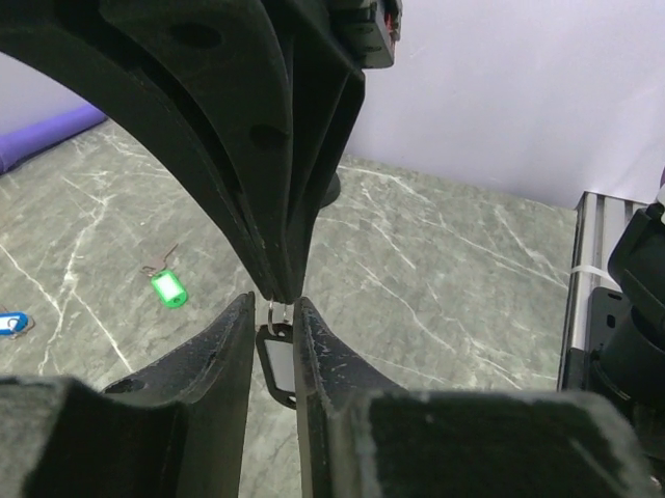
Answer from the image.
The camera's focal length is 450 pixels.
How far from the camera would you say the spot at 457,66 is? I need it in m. Around 0.559 metres.
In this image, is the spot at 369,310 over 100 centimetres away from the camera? No.
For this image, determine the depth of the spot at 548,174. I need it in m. Around 0.592 metres.
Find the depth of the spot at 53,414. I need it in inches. Around 1.2 inches.
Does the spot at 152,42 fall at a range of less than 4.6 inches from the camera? Yes.
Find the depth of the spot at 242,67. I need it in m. Around 0.074 metres.
